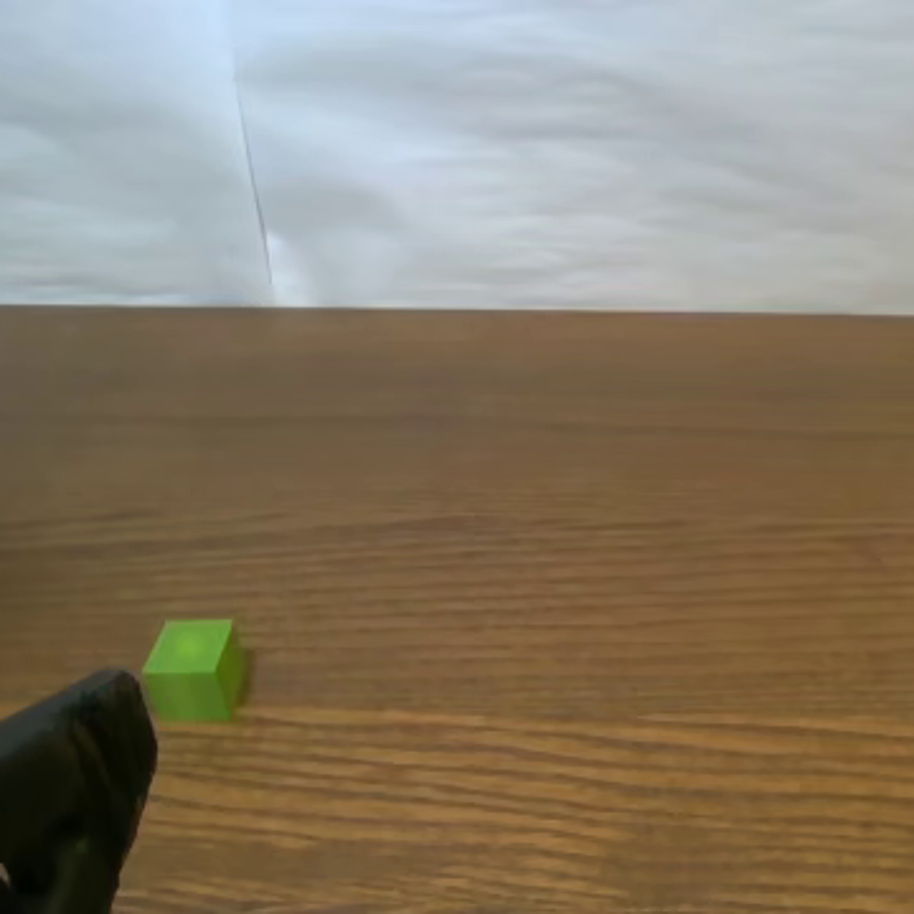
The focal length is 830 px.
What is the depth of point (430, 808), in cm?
27.6
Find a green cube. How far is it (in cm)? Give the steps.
Position in the image: (196, 661)
Endpoints: (192, 620), (192, 719)
Apparent size = 719 − 620 = 99 px
True size ≈ 3.6 cm
Depth = focal length × true size / apparent size = 830 × 3.6 / 99 = 30.2 cm
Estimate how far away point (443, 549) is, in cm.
38.9
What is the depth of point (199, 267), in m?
0.61
